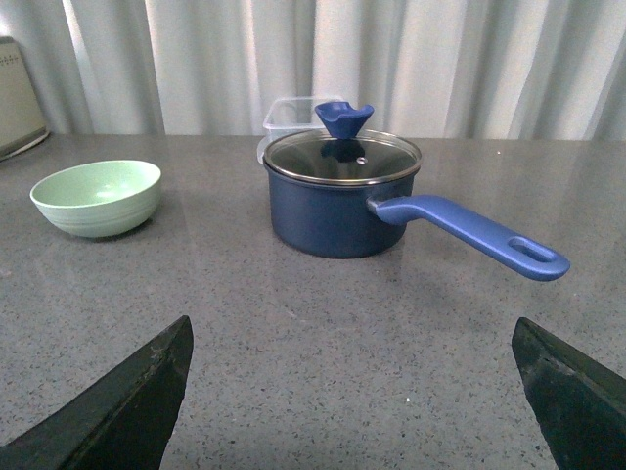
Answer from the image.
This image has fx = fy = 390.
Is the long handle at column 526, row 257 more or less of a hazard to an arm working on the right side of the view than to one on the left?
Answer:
More.
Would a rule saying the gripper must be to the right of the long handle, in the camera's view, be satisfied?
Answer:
No.
